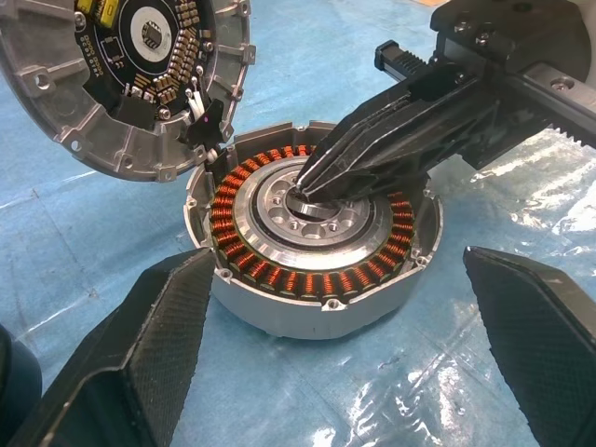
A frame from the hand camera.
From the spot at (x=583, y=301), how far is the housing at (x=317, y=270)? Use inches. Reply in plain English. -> Best guess: 2.7 inches.
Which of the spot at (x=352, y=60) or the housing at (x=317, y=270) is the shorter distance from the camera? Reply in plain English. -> The nearer one is the housing at (x=317, y=270).
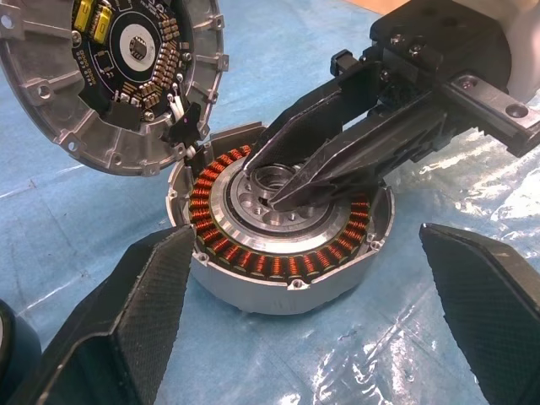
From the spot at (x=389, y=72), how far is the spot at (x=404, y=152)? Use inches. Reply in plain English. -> Best guess: 1.4 inches.
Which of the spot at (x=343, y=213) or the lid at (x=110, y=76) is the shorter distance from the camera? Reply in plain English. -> The nearer one is the lid at (x=110, y=76).
